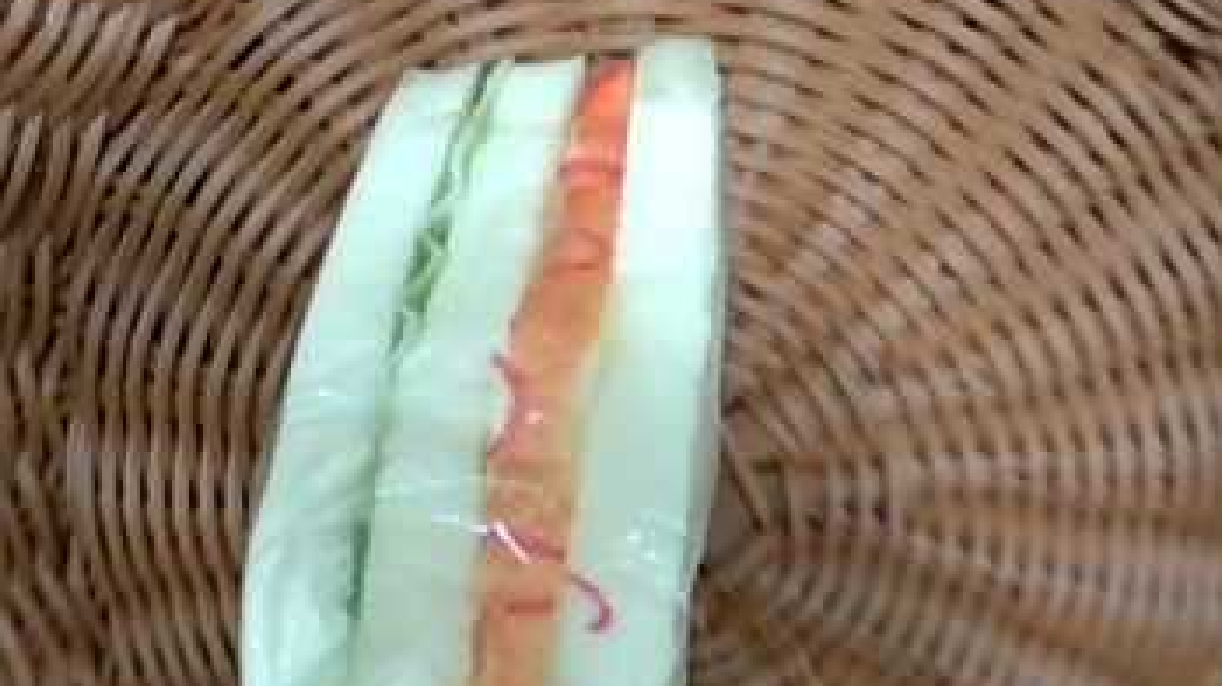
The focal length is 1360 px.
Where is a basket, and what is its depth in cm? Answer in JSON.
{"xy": [1108, 257], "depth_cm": 22.1}
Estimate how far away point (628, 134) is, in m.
0.183
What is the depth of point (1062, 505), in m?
0.227
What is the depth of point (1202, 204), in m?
0.221
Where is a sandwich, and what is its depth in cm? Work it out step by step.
Pixel: (491, 642)
Opposite edges: (243, 610), (682, 654)
Apparent size = sqrt((682 - 243)^2 + (654 - 610)^2) = 441 px
True size ≈ 4.9 cm
Depth = focal length * true size / apparent size = 1360 * 4.9 / 441 = 15.1 cm
